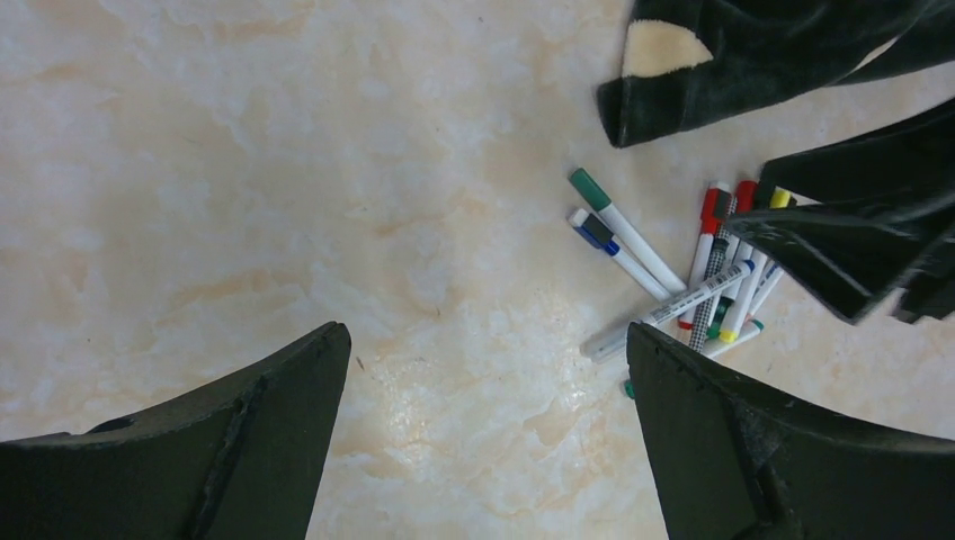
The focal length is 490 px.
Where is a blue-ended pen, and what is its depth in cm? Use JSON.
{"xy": [588, 225], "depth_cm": 32.1}
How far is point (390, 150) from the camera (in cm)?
29.4
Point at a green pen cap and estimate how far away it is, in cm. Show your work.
Location: (585, 185)
Opposite edges: (573, 172), (605, 207)
Span in pixels = sqrt((605 - 573)^2 + (207 - 172)^2) = 47 px
Real span: about 3.2 cm
Distance = focal length * real span / span in pixels = 490 * 3.2 / 47 = 33.4 cm
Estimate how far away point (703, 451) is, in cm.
9.6
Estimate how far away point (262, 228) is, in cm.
27.4
